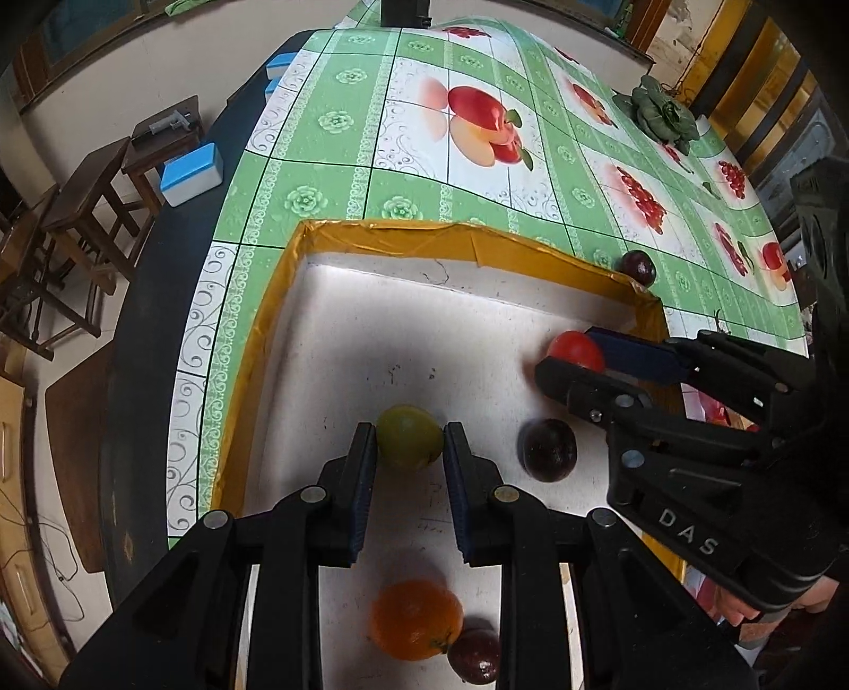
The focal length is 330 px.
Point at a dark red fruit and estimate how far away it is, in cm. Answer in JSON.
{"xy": [635, 262], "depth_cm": 17.9}
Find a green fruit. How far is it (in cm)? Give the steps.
Position in the image: (408, 432)
Opposite edges: (409, 405), (409, 471)
Size in pixels = 471 − 405 = 66 px
Actual size ≈ 2.5 cm
Depth = focal length × actual size / size in pixels = 330 × 2.5 / 66 = 12.5 cm
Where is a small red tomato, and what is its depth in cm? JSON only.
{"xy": [573, 346], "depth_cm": 13.5}
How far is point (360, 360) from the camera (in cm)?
14.0
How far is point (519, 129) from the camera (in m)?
0.21
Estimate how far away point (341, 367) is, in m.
0.14
